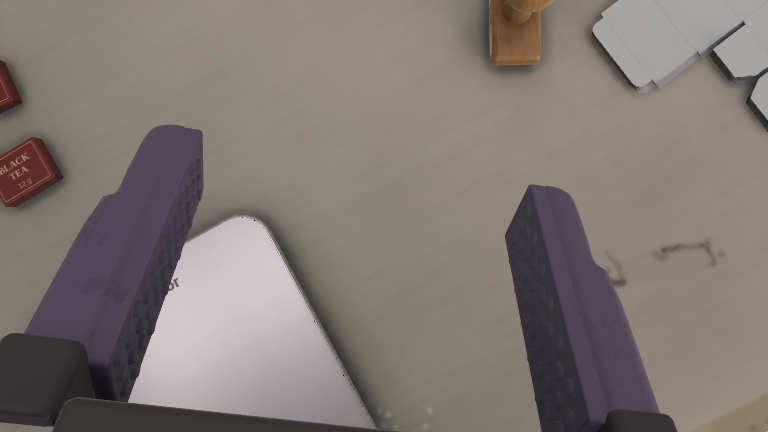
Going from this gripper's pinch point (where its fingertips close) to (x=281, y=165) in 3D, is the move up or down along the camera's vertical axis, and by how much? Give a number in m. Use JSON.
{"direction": "up", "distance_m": 0.026}

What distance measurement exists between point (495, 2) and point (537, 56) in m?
0.042

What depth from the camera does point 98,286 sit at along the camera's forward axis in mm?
87

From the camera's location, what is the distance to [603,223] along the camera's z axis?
1.239 feet

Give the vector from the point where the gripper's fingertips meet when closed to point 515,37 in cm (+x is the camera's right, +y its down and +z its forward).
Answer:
(8.5, -10.3, 23.4)

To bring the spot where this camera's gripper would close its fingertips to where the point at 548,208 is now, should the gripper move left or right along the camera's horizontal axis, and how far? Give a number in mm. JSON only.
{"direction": "right", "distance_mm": 38}

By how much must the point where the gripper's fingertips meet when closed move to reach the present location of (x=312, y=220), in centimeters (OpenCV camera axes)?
(-4.2, 1.0, 25.6)

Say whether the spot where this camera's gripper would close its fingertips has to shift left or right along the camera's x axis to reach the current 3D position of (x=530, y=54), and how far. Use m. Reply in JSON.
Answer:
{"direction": "right", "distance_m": 0.094}

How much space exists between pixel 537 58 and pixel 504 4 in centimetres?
3.8

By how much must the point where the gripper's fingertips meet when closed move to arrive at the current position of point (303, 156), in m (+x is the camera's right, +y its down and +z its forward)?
(-0.048, -0.032, 0.256)

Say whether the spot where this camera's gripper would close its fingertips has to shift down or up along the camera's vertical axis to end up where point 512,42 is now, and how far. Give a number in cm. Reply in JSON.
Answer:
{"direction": "up", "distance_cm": 10.0}

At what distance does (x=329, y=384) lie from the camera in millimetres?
366

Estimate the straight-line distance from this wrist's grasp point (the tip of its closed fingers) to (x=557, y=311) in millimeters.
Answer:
49

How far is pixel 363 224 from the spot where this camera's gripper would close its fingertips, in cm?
25.5

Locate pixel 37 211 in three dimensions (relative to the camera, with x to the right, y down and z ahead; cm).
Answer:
(-23.0, -0.3, 39.4)

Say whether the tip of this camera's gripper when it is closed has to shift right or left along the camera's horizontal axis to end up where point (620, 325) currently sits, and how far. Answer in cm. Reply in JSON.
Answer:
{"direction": "right", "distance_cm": 4.5}

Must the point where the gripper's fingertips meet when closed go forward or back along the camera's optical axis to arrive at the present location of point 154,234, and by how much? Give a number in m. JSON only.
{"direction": "back", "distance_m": 0.032}

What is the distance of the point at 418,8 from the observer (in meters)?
0.384

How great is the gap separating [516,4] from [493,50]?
0.048 metres

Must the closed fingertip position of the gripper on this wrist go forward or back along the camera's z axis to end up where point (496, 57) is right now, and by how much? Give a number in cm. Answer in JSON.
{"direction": "forward", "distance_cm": 23.5}
